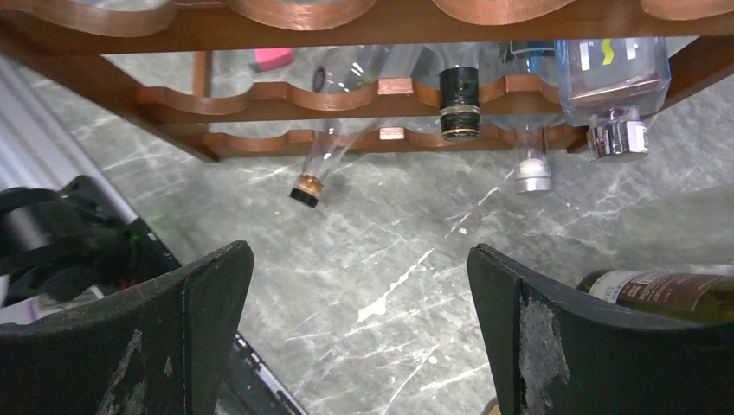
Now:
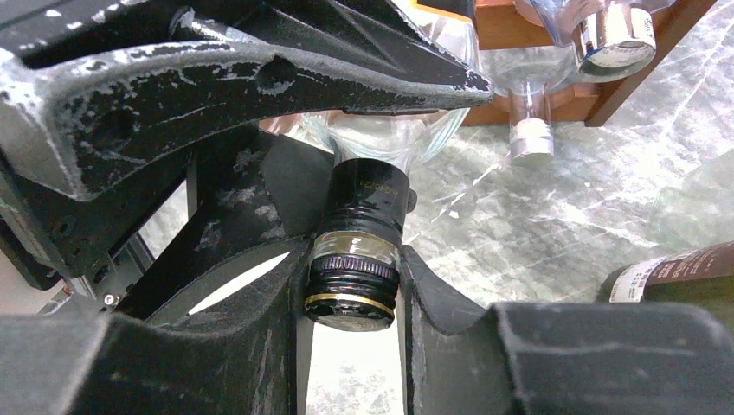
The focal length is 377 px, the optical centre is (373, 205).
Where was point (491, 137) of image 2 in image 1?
[492, 162]
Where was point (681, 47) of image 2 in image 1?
hidden
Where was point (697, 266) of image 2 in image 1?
[657, 295]
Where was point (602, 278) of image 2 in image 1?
[577, 280]
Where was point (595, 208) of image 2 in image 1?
[574, 224]
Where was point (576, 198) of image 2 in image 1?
[559, 216]
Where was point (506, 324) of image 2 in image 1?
on the gripper
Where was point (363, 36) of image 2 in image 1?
moved
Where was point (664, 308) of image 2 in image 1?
on the gripper
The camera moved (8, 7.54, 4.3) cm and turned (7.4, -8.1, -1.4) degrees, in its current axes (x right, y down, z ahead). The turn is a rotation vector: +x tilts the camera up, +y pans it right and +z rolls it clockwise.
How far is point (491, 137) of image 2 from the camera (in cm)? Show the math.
Match in image 1: (492, 162)
Lens distortion: small
Without the rotation = (492, 162) rotated by (-7.4, 8.1, 1.4) degrees = (553, 214)
Shift in y = 214 - 137 = 77 px
Pixels from centre = 214 - 205 = 9 px
Depth = (focal length * move down - pixels from centre * move ahead) / shift = (377 * 7.54 - 9 * 4.3) / 77 = (2842.58 - 38.7) / 77 = 2803.88 / 77 = 36.4 cm
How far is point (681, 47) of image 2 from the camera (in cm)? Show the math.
Match in image 1: hidden, so can't triangulate
Depth by eye ~ 35.6 cm
